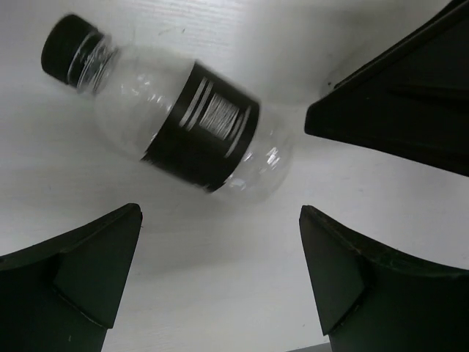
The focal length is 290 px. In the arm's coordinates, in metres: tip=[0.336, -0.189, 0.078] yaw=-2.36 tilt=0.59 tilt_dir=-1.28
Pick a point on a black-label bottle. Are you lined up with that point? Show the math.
Black-label bottle: pixel (192, 123)
Spot straight below the gripper: (194, 170)
Error right in the picture ≈ -0.011 m
Error up in the picture ≈ 0.045 m
Picture right, in the arm's axes = (cos(yaw), sin(yaw)) = (cos(-2.36), sin(-2.36)) = (-0.710, -0.704)
Picture up, in the arm's axes = (-sin(yaw), cos(yaw)) = (0.704, -0.710)
Move = error right × picture right + error up × picture up = -0.011 × (-0.710, -0.704) + 0.045 × (0.704, -0.710) = (0.039, -0.024) m
New position = tip + move = (0.336, -0.189) + (0.039, -0.024) = (0.375, -0.213) m
Length of the move = √(0.039² + (-0.024)²) = 0.046 m
Lined up (within 0.02 m)? 0.046 ≥ 0.02, so no
